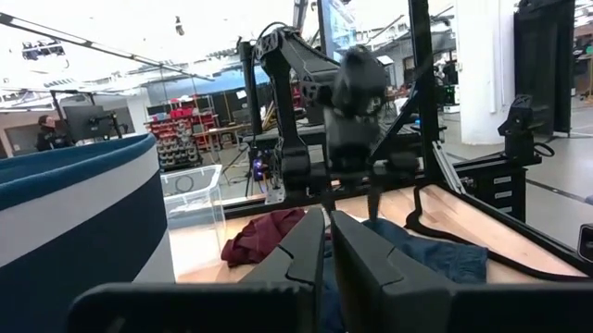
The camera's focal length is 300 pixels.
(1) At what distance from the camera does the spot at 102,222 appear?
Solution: Maybe 201 mm.
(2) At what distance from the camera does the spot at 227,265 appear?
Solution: Maybe 651 mm.
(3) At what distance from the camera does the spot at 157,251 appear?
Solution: Maybe 308 mm.
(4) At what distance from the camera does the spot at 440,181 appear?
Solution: Maybe 968 mm.
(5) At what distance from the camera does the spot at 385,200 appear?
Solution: Maybe 928 mm.
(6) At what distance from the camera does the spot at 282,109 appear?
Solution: Maybe 700 mm.
